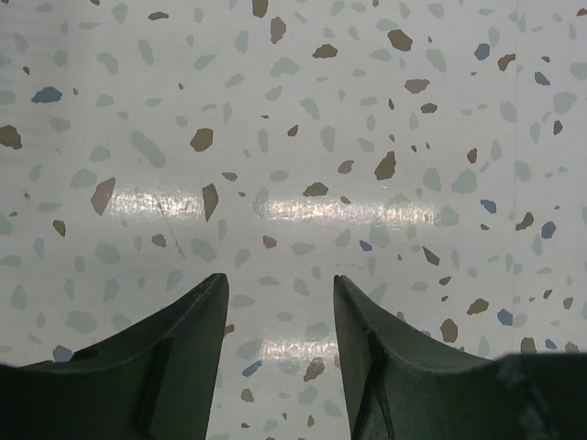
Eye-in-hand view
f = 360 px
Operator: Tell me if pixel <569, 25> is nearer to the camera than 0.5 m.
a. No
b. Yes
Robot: b
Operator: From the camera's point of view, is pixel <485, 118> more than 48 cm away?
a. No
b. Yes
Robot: a
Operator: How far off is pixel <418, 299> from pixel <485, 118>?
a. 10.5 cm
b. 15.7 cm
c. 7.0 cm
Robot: b
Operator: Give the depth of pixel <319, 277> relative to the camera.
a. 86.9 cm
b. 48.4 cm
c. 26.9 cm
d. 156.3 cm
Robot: c
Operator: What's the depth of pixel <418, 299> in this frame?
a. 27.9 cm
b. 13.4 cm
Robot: a
